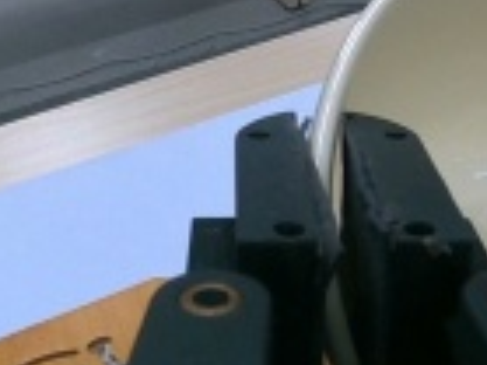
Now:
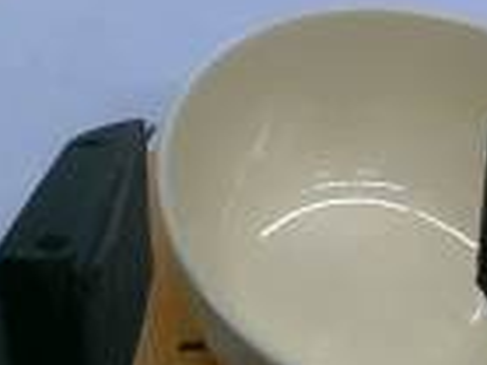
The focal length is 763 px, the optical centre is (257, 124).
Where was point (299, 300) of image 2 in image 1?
out of view
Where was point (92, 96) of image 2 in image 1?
out of view
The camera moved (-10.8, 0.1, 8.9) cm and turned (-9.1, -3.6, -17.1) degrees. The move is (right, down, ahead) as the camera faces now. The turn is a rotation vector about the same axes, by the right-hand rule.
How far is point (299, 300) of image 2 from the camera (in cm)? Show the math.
Same point in image 1: out of view, so can't triangulate
Depth by eye ≈ 21.1 cm
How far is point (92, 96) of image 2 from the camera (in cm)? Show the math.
Same point in image 1: out of view, so can't triangulate
Depth by eye ≈ 27.8 cm
